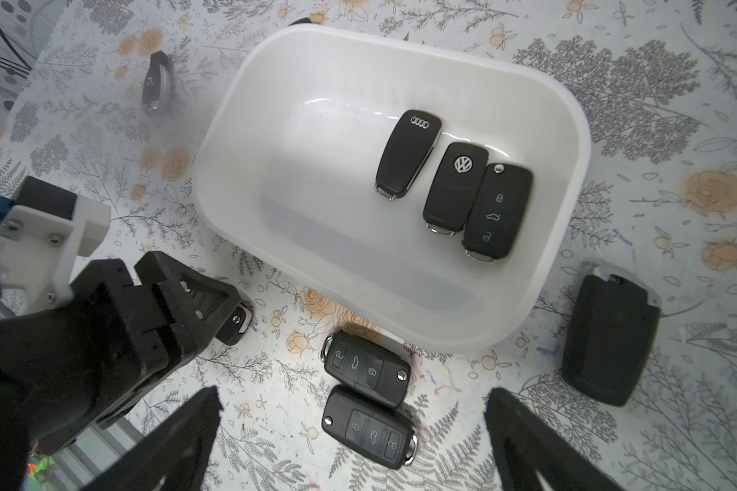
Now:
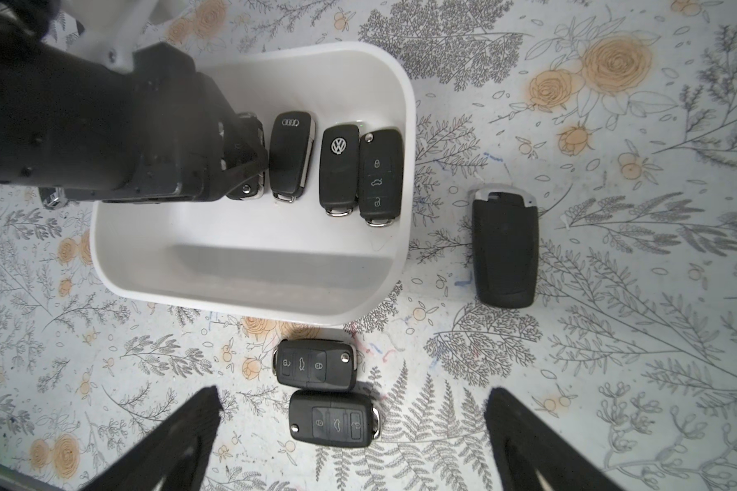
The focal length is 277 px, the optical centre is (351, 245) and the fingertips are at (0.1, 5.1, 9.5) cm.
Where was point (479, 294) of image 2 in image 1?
[562, 370]
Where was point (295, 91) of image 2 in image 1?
[436, 93]
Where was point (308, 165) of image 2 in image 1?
[419, 169]
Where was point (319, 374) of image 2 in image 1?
[370, 379]
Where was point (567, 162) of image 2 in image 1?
[706, 275]
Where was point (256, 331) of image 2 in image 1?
[312, 309]
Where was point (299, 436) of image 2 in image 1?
[330, 430]
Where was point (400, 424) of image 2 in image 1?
[433, 461]
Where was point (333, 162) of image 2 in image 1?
[452, 178]
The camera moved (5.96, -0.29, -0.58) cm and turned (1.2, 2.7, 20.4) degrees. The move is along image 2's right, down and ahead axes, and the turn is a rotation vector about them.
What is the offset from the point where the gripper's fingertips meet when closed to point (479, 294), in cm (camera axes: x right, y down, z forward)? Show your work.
Match in image 1: (562, 370)
Lens distortion: small
Corrected for the turn = (562, 370) rotated by (-1.2, -2.7, -20.4) degrees = (573, 295)
Parallax in x = 573 - 479 = 94 px
Pixels from centre = 573 - 351 = 222 px
Depth = (focal length * move right - pixels from centre * move ahead) / parallax = (277 * 5.96 - 222 * (-0.58)) / 94 = (1650.92 - (-128.76)) / 94 = 1779.68 / 94 = 18.9 cm
Right of the camera ~ 8.8 cm
Down from the camera ~ 3.1 cm
Offset = (right, down, depth) - fingertips = (8.8, 3.1, 18.9) - (0.1, 5.1, 9.5) = (8.7, -2.0, 9.4) cm
Is that point where the fingertips would close? no
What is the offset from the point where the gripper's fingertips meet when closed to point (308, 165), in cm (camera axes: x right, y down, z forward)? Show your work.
Match in image 1: (419, 169)
Lens distortion: small
Corrected for the turn = (419, 169) rotated by (-1.2, -2.7, -20.4) degrees = (376, 159)
Parallax in x = 376 - 308 = 68 px
Pixels from centre = 376 - 351 = 25 px
Depth = (focal length * move right - pixels from centre * move ahead) / parallax = (277 * 5.96 - 25 * (-0.58)) / 68 = (1650.92 - (-14.5)) / 68 = 1665.42 / 68 = 24.5 cm
Right of the camera ~ -3.8 cm
Down from the camera ~ -6.6 cm
Offset = (right, down, depth) - fingertips = (-3.8, -6.6, 24.5) - (0.1, 5.1, 9.5) = (-3.9, -11.7, 15.0) cm
Is that point where the fingertips would close? no
